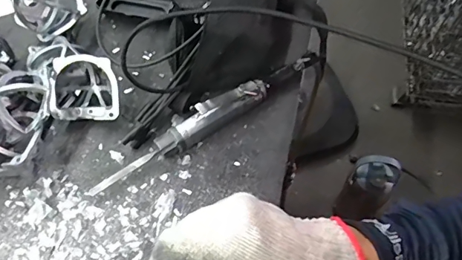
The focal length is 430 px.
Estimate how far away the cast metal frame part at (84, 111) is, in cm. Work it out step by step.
Opposite edges: (49, 87), (118, 87)
Physical size across the line of sight ≈ 8.7 cm
Apparent size = 118 - 49 = 69 px
Depth = focal length * physical size / apparent size = 430 * 8.7 / 69 = 54.2 cm
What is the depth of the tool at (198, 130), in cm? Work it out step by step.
Opposite edges: (86, 194), (303, 57)
Physical size across the line of sight ≈ 31.7 cm
Apparent size = sqrt((303 - 86)^2 + (194 - 57)^2) = 257 px
Depth = focal length * physical size / apparent size = 430 * 31.7 / 257 = 53.0 cm
